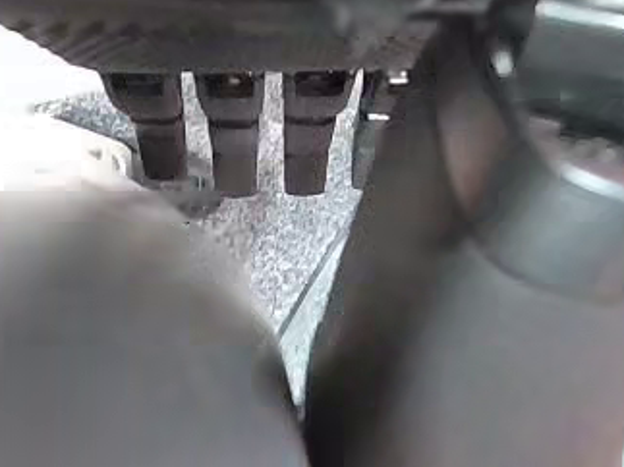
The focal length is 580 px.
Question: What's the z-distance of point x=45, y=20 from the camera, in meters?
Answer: Roughly 0.066m.

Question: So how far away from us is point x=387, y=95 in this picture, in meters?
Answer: Roughly 0.132m.

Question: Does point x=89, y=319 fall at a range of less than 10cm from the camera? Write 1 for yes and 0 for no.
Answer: 1

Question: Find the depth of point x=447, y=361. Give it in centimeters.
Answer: Roughly 6.6cm.

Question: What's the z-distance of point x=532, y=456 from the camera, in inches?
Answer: Roughly 2.8in.

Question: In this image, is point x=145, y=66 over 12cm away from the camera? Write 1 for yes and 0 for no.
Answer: 0

